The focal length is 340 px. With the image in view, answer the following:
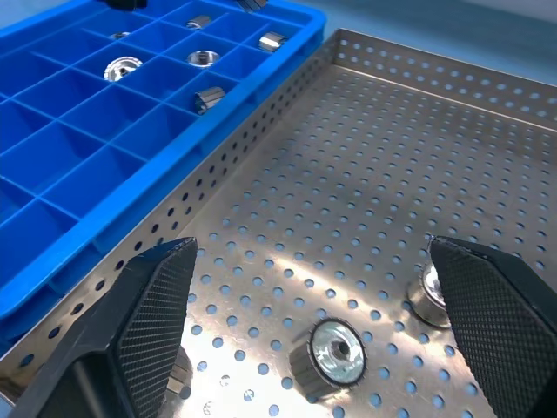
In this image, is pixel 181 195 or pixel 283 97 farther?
pixel 283 97

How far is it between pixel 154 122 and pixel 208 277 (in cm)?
13.6

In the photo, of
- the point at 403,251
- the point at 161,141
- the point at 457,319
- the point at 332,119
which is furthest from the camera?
the point at 332,119

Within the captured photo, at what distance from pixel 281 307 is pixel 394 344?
74 millimetres

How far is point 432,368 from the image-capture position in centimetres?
20.4

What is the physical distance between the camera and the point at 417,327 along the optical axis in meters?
0.219

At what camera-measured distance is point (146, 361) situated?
6.7 cm

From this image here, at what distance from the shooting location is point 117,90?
0.293 metres

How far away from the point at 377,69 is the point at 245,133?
0.201 metres

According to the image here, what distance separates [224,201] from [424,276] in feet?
0.499

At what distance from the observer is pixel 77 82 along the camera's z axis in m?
0.317

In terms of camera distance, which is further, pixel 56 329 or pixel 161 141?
pixel 161 141

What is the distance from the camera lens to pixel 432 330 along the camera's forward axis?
0.219 m

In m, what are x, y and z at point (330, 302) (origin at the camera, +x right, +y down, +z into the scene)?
(0.037, 0.061, 0.225)

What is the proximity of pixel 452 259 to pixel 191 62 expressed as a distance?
0.325 m

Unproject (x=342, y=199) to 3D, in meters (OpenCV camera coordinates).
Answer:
(0.056, -0.008, 0.280)

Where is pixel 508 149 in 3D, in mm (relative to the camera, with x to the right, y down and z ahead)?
(232, -59, 334)

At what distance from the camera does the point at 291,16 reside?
357mm

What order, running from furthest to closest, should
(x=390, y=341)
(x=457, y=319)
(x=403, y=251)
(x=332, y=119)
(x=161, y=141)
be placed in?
(x=332, y=119), (x=161, y=141), (x=403, y=251), (x=390, y=341), (x=457, y=319)

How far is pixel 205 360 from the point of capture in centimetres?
19.8

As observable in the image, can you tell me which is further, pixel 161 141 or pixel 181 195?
pixel 161 141

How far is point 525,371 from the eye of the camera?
64 mm

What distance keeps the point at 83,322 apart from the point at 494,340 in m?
0.083
